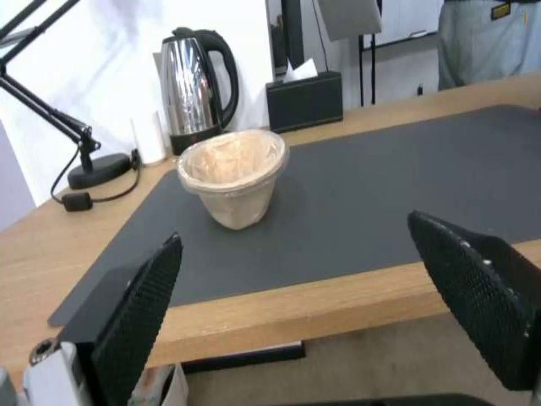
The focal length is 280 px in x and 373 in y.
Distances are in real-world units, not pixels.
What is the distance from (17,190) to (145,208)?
2.318ft

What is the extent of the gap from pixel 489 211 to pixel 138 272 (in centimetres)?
33.6

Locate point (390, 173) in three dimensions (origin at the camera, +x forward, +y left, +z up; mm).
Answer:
(407, -180, 37)

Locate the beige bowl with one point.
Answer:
(234, 175)

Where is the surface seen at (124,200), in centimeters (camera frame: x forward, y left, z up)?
(53.6, 28.1, 1.0)

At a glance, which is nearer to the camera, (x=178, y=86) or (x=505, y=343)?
(x=505, y=343)

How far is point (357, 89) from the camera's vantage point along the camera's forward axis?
2.733 metres

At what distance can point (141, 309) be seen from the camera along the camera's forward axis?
83mm

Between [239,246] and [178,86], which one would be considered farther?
[178,86]

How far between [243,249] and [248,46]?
602mm

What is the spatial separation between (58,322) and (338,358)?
111.7cm

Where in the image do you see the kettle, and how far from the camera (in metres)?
[195,84], 0.681 metres

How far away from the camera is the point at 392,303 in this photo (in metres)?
0.220

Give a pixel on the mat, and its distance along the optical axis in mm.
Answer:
(384,186), 378 mm

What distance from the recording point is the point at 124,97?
82.9 centimetres

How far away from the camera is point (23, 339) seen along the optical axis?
0.867 feet

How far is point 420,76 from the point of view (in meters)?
2.719

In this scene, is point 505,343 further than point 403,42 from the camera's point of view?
No

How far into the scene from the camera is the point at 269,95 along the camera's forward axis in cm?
70.9

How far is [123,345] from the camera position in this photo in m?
0.074
